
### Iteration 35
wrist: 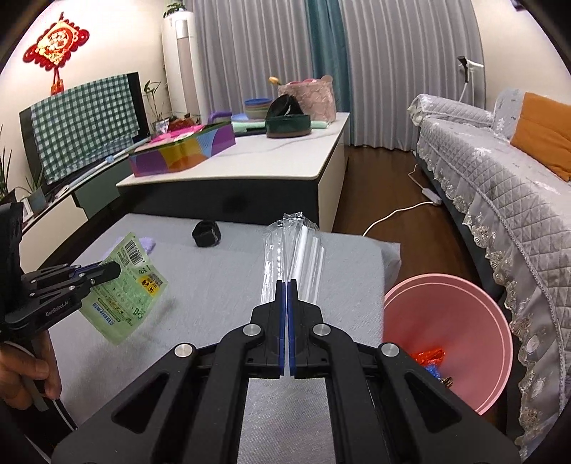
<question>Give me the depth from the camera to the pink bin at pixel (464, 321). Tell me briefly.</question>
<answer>272 millimetres.</answer>
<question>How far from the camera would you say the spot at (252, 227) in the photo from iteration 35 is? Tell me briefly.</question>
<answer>Close to 405 millimetres.</answer>

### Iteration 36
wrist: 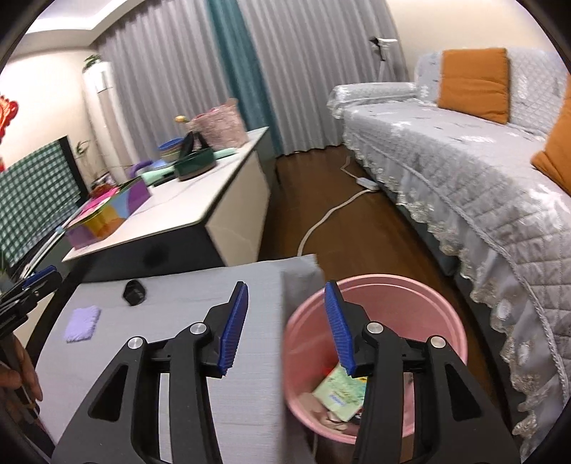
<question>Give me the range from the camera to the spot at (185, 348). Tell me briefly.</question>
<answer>About 65 millimetres.</answer>
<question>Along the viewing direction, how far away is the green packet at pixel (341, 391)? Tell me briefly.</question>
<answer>Estimated at 318 millimetres.</answer>
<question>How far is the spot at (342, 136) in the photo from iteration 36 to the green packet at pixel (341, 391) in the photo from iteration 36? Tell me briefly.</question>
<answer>~2108 millimetres</answer>
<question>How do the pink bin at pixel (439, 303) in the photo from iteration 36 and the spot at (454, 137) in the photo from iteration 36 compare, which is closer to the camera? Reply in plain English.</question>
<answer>the pink bin at pixel (439, 303) in the photo from iteration 36</answer>
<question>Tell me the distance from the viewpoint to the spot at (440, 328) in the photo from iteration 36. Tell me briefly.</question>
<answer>236 millimetres, roughly.</answer>
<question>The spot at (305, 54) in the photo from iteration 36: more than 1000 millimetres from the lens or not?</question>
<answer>Yep.</answer>
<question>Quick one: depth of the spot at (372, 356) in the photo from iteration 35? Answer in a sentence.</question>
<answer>It's 69 millimetres away.</answer>
